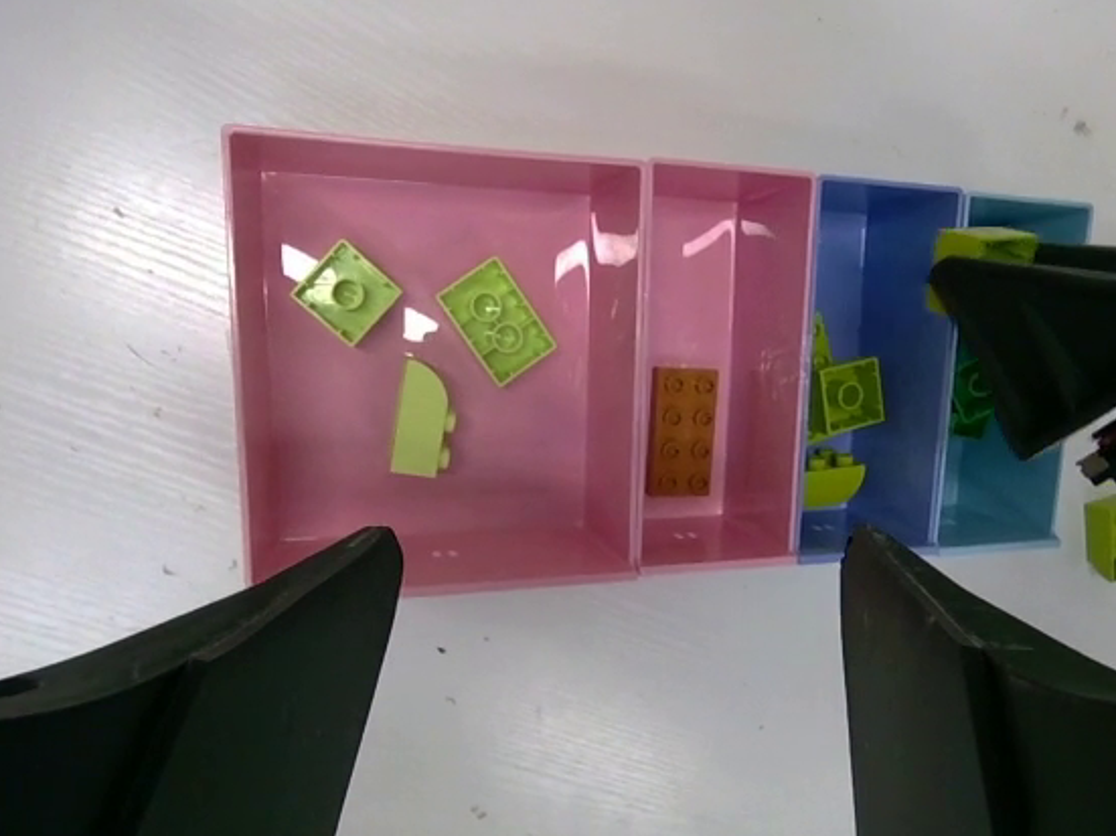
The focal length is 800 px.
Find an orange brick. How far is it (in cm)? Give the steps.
Location: (681, 432)
Edge pixels: (677, 496), (686, 369)
Size in the image = sqrt((686 - 677)**2 + (496 - 369)**2) = 127 px
True size ~ 6.3 cm
Distance from the camera = focal length * true size / size in the image = 800 * 6.3 / 127 = 39.7 cm
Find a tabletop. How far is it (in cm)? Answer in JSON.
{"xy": [622, 796], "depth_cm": 42.7}
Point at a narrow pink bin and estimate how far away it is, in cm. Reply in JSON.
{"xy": [728, 254], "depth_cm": 39.2}
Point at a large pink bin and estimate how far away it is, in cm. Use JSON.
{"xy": [539, 454], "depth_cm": 37.9}
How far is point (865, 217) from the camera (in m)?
0.410
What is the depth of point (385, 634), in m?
0.146
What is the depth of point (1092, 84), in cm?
44.7
